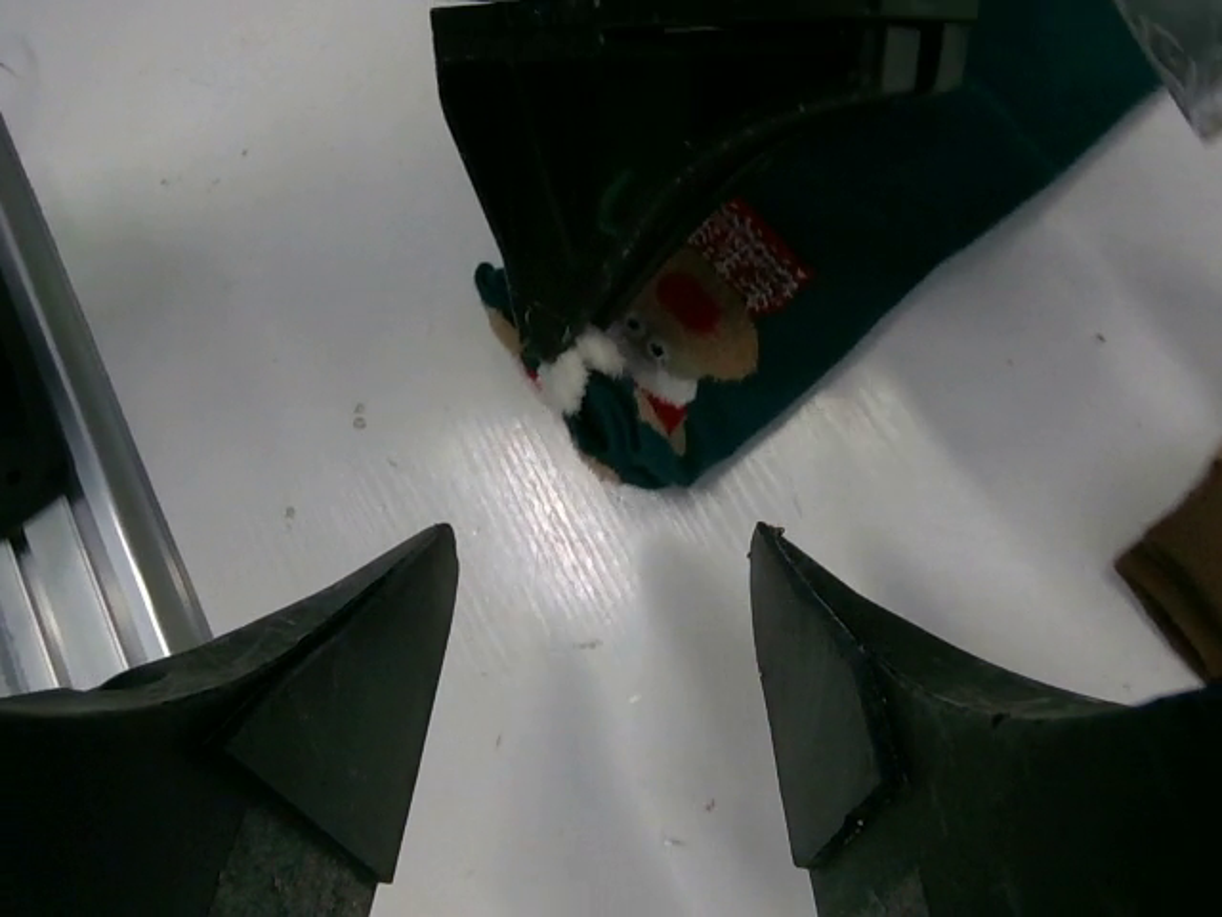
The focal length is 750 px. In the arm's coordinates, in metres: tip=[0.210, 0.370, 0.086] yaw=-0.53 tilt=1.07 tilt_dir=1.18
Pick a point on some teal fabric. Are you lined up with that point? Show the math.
Teal fabric: pixel (881, 191)
Where the gripper would land if lowered vertically: (675, 562)
Gap right in the image ~ 0.062 m
Gap up in the image ~ 0.101 m
Image right, in the arm's axes = (cos(yaw), sin(yaw)) = (cos(-0.53), sin(-0.53)) = (0.863, -0.506)
Image up, in the arm's axes = (-sin(yaw), cos(yaw)) = (0.506, 0.863)
Move = gap right * image right + gap up * image up = 0.062 * (0.863, -0.506) + 0.101 * (0.506, 0.863) = (0.105, 0.056) m
Goal = tip + move = (0.210, 0.370) + (0.105, 0.056) = (0.315, 0.426) m
Distance to move = sqrt(0.105**2 + 0.056**2) = 0.119 m
Lined up (within 0.02 m)? 0.119 >= 0.02, so no
